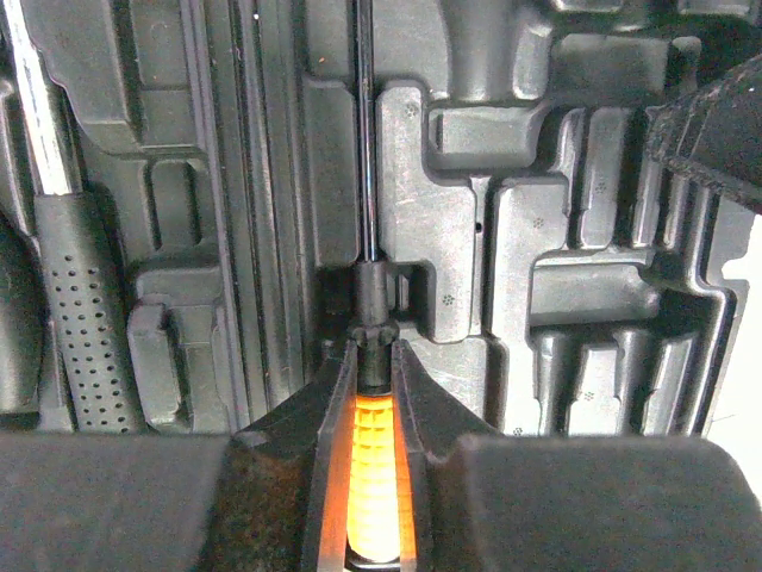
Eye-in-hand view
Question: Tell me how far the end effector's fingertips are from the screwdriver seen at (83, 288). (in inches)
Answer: about 3.4 inches

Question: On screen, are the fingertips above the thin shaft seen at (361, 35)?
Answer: no

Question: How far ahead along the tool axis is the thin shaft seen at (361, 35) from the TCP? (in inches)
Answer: about 1.9 inches

